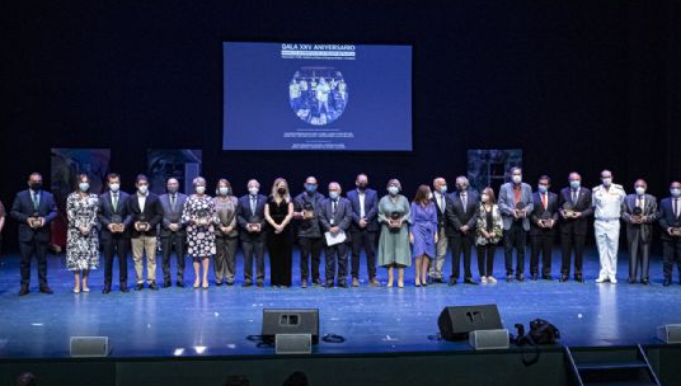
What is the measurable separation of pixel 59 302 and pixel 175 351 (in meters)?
3.28

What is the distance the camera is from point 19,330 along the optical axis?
24.6ft

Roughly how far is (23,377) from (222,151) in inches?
377

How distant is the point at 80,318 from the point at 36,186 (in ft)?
8.18

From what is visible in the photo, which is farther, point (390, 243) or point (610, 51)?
point (610, 51)

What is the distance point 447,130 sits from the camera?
14.8m

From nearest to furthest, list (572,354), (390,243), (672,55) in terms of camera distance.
(572,354) → (390,243) → (672,55)

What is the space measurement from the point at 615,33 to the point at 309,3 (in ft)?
20.5

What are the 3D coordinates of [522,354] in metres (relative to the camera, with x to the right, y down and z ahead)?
(1.56, 1.38, 6.37)

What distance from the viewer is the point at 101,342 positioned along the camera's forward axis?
6.15m

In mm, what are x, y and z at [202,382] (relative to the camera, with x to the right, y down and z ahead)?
(-1137, 1566, 6167)

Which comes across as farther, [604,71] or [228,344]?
[604,71]

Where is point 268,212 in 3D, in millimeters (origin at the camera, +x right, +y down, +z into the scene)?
(-988, 270, 10239)

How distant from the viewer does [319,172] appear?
14.4 m

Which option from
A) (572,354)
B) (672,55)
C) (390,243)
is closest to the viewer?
(572,354)

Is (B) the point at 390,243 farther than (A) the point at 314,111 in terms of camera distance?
No

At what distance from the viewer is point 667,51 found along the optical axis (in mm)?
13740

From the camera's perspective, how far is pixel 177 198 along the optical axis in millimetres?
10320

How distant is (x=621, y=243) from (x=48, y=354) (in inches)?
476

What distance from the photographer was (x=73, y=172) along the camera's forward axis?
1376 cm

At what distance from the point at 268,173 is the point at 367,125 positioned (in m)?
2.13

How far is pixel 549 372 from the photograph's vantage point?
21.1ft

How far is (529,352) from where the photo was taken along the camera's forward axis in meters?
6.38
